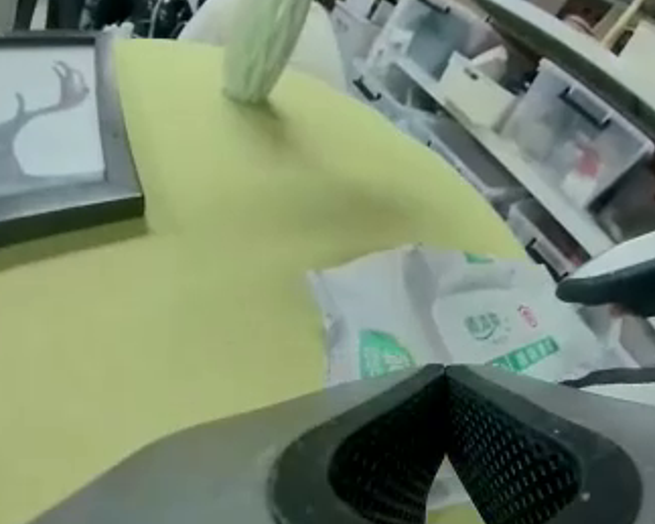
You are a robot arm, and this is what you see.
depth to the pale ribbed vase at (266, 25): 19.2cm
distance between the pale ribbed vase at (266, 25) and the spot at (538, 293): 27.2cm
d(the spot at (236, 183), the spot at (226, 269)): 6.2cm
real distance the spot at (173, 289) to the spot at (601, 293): 20.8cm
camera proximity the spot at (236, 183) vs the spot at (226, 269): the spot at (226, 269)
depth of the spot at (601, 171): 59.9cm
